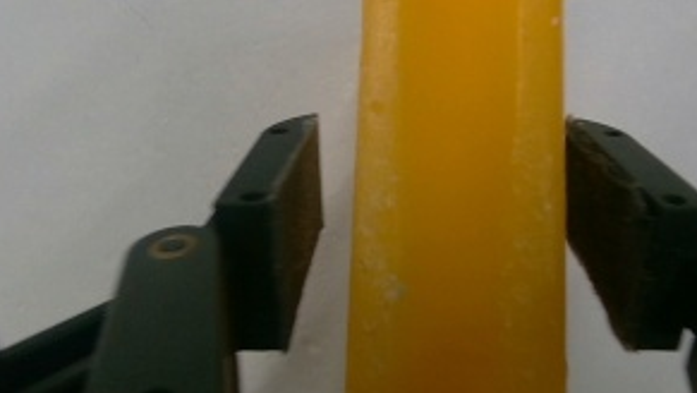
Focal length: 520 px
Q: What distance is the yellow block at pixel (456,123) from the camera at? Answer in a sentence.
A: From where the picture was taken, the yellow block at pixel (456,123) is about 80 mm away.
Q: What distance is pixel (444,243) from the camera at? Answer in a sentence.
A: From where the picture was taken, pixel (444,243) is about 79 mm away.
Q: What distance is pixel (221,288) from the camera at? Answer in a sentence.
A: From where the picture was taken, pixel (221,288) is about 71 mm away.
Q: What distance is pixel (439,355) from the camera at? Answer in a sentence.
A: From where the picture was taken, pixel (439,355) is about 72 mm away.
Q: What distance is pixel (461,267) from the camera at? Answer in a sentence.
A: From where the picture was taken, pixel (461,267) is about 78 mm away.
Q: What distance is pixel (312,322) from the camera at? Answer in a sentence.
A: From where the picture was taken, pixel (312,322) is about 136 mm away.
